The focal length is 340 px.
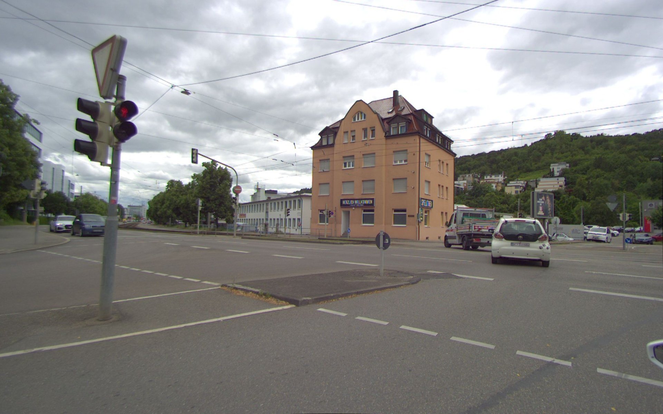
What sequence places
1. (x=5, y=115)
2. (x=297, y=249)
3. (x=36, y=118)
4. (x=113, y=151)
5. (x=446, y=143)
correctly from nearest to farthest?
(x=113, y=151), (x=297, y=249), (x=5, y=115), (x=36, y=118), (x=446, y=143)

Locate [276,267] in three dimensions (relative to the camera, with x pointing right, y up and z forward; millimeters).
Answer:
(-1572, -1513, 9205)

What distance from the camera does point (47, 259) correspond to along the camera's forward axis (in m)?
11.2

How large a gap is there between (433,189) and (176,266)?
38.3 m

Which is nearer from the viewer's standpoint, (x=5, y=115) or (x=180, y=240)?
(x=180, y=240)

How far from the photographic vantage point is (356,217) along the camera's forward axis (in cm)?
4238

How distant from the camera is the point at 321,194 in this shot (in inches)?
1818

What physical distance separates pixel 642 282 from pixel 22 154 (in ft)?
145

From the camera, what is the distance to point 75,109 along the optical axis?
4.71 meters

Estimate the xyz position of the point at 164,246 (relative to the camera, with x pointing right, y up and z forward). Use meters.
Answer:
(-7.57, -1.60, 15.16)

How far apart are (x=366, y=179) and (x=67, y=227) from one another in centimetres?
2981

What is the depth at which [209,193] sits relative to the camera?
6559cm

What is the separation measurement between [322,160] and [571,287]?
40.8 meters

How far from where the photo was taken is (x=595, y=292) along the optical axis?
21.3ft

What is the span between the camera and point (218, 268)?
358 inches

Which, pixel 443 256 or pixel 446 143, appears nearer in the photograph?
pixel 443 256

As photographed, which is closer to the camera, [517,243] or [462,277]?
[462,277]

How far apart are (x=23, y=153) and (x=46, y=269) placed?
3270 centimetres

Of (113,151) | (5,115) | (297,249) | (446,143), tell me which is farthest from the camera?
(446,143)

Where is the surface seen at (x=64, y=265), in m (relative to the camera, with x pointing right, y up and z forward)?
(-7.63, -1.52, 9.61)

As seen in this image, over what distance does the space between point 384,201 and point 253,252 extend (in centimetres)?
2887

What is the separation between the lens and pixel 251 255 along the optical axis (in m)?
11.8

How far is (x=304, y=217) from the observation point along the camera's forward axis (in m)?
60.8
